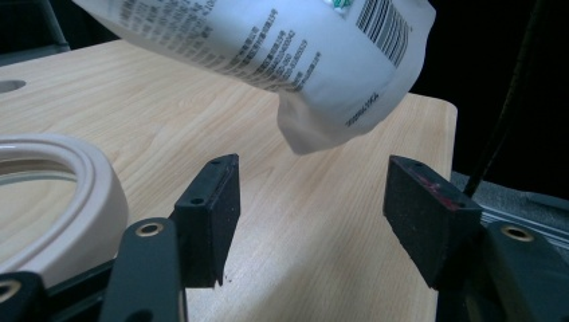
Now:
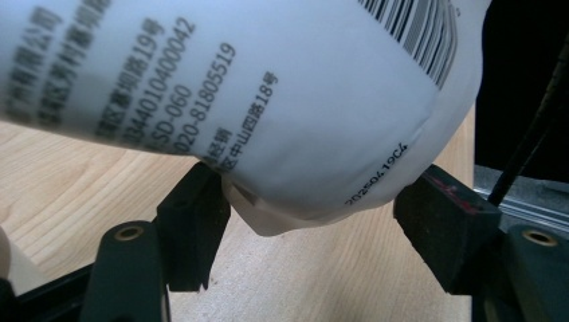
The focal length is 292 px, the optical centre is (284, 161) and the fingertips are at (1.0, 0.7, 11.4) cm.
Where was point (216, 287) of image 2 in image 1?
[230, 284]
